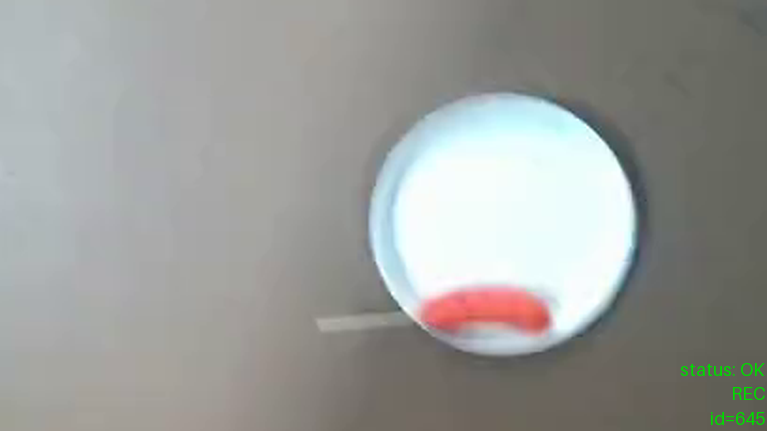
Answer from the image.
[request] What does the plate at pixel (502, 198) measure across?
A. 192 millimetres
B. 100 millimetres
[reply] A
